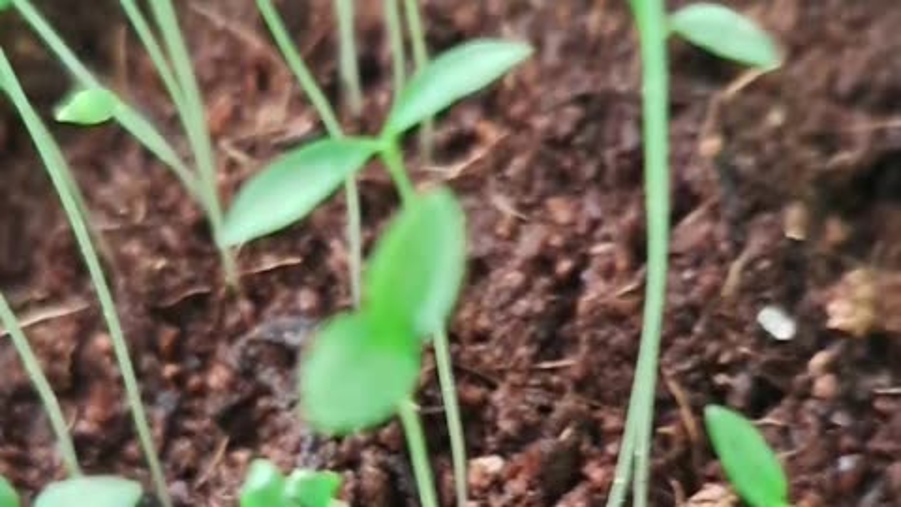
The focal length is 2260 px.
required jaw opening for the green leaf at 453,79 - 0.004 m.
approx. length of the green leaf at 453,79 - 0.015 m.
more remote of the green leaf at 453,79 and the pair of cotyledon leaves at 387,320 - The green leaf.
